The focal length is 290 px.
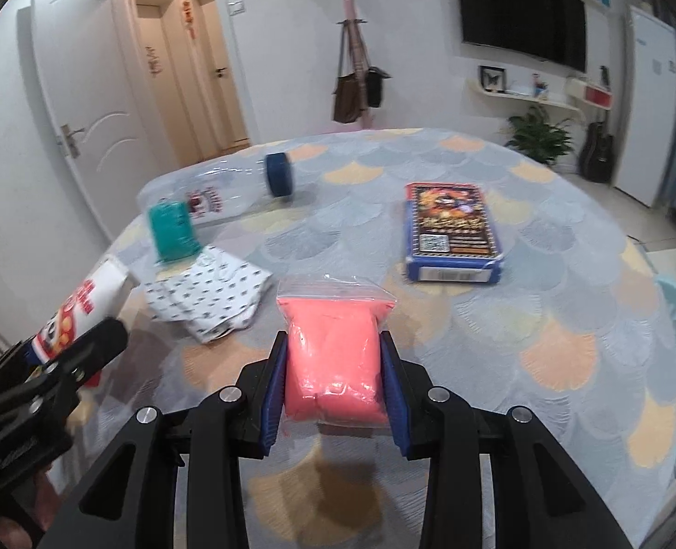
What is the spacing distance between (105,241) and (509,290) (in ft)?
5.864

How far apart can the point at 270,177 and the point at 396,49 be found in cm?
158.8

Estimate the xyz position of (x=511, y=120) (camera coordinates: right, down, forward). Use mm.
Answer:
(1161, -1023, 1440)

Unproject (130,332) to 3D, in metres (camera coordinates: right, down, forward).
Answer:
(-0.160, 0.045, 0.174)

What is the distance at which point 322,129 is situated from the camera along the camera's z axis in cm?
157.6

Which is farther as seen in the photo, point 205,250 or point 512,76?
point 512,76

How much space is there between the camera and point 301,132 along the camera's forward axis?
5.223ft

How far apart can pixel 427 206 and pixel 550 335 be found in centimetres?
12.0

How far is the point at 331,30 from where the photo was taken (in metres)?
1.135

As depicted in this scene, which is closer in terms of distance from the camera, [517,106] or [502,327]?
[502,327]

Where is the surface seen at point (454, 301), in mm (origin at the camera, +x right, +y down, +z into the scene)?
(68, 16, 156)

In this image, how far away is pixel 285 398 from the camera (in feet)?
0.317

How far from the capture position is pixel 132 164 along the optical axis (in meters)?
1.391

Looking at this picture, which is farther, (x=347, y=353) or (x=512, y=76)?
(x=512, y=76)

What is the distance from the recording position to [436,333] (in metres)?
0.145

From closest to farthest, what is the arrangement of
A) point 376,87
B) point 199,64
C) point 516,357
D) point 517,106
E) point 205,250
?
point 516,357, point 205,250, point 376,87, point 517,106, point 199,64

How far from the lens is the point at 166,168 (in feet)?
6.030

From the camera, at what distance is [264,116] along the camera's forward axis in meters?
1.506

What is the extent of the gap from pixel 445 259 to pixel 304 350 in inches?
3.86

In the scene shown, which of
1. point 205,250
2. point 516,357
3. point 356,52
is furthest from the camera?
point 356,52

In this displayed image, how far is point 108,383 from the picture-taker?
143 mm

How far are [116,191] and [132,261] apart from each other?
1.539 metres

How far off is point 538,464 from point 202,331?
173 millimetres
